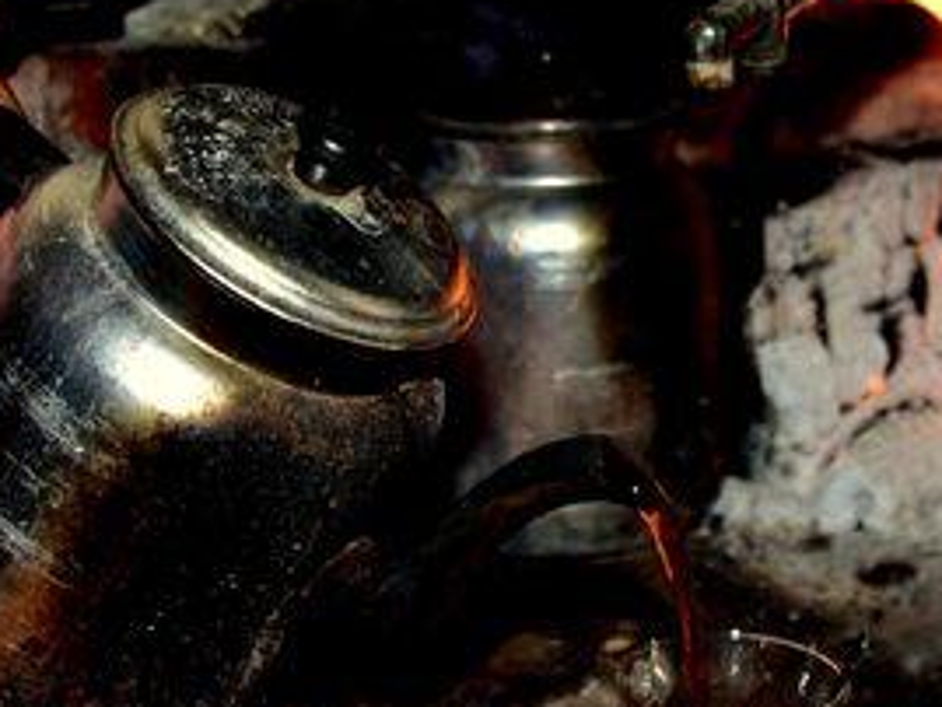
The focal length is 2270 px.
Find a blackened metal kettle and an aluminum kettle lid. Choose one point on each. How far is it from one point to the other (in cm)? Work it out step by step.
Blackened metal kettle: pixel (145, 439), depth ≈ 53.1 cm
Aluminum kettle lid: pixel (295, 215), depth ≈ 52.7 cm
Difference across the image ≈ 6.3 cm
Depth difference = 53.1 - 52.7 = 0.4 cm
Distance = √(difference across the image² + depth difference²) = √(6.3² + 0.4²) = 6.3 cm
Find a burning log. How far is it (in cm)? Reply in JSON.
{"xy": [915, 344], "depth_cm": 89.3}
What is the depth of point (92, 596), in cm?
54.3
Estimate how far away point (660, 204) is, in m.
0.784
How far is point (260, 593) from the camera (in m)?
0.556
